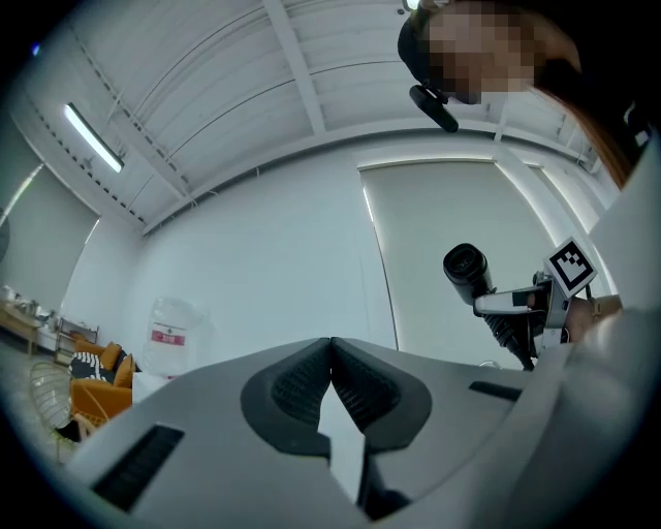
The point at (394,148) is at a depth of 1.293 m.
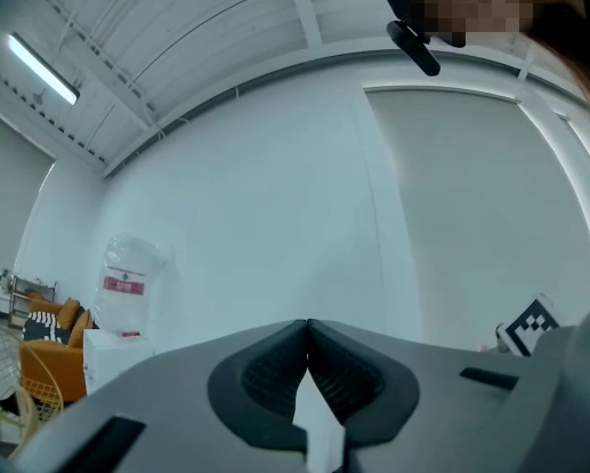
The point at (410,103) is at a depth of 0.933 m.
